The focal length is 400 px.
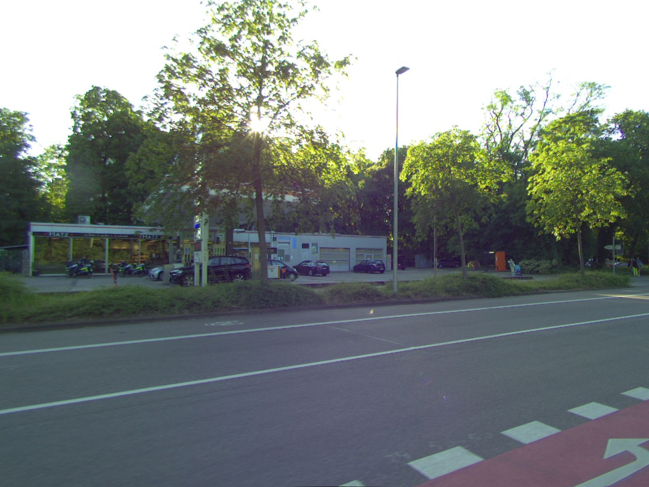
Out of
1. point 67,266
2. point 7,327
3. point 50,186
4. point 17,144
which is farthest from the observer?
point 50,186

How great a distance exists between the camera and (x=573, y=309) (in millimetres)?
10531

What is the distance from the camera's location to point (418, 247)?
64571 millimetres

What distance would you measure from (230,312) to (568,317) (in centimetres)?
878

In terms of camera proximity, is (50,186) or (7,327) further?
(50,186)

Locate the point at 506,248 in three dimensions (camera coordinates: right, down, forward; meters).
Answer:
(21.61, 0.64, 46.68)

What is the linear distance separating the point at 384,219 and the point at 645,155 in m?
34.6

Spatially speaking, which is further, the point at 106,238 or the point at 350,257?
the point at 350,257

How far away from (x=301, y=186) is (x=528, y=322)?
941cm

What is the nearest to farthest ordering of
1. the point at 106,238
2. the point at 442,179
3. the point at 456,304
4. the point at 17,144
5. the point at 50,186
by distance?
the point at 456,304 < the point at 442,179 < the point at 106,238 < the point at 17,144 < the point at 50,186

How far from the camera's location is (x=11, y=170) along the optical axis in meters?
43.6

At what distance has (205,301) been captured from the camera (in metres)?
11.4

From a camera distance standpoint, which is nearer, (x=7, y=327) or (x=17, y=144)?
(x=7, y=327)

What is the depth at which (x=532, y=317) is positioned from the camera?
29.9ft

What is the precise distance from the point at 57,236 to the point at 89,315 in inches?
1100

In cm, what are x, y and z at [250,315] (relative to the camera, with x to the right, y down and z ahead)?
(-196, 184, 1068)

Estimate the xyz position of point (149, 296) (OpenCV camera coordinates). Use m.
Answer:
(-4.78, 1.40, 11.12)

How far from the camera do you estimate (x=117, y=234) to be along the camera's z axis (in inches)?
1392

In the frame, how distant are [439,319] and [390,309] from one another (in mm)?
2082

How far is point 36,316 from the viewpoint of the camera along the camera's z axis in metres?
9.72

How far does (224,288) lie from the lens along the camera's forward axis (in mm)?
12401

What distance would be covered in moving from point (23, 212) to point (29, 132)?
28.5 ft

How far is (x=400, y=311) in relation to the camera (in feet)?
35.2
